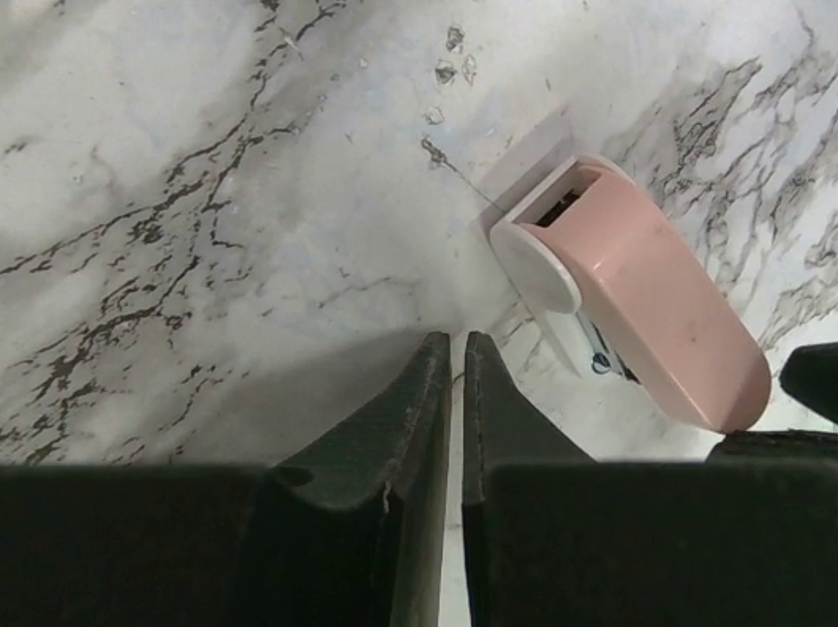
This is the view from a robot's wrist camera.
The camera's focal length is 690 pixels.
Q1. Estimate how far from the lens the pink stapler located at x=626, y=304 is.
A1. 13.5 centimetres

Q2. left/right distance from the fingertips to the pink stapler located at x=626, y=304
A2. 3.4 centimetres to the right

